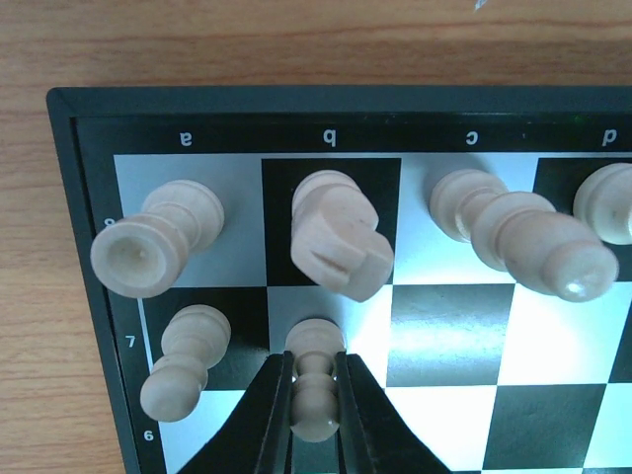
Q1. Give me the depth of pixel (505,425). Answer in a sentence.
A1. The camera's distance to pixel (505,425) comes out to 4.4 inches.

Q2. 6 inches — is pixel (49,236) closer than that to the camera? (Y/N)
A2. Y

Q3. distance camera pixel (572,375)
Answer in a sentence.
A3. Along the camera's viewing axis, pixel (572,375) is 4.2 inches out.

